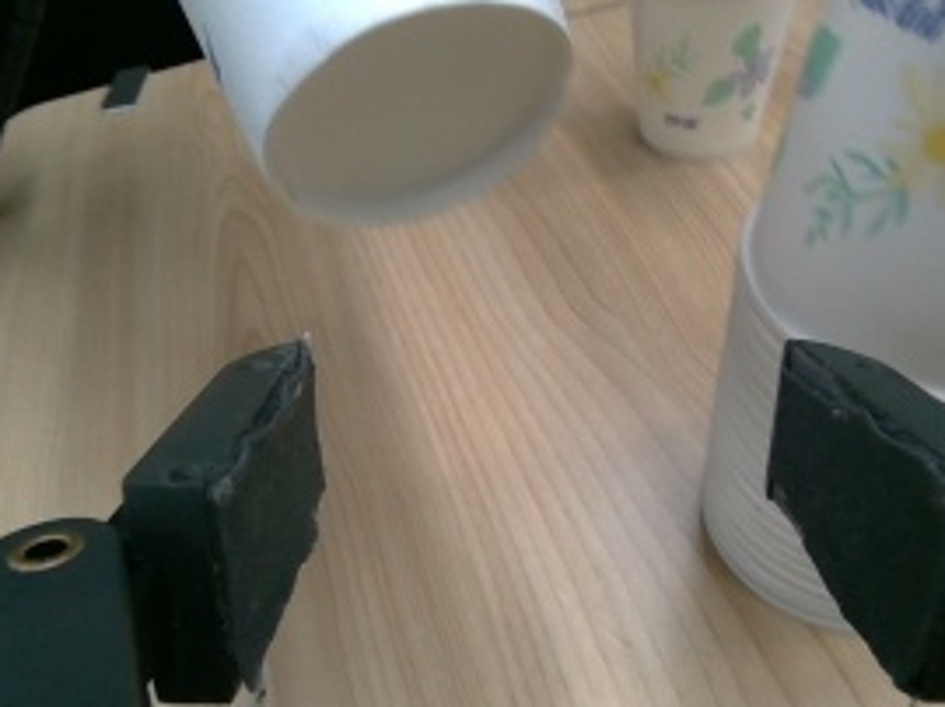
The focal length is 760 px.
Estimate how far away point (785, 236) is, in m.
0.13
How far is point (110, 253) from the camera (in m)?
0.34
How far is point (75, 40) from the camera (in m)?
0.47
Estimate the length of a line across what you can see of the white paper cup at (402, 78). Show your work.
Actual size ≈ 5.3 cm
Edge pixels: (222, 78), (565, 78)
Apparent size = 565 − 222 = 343 px
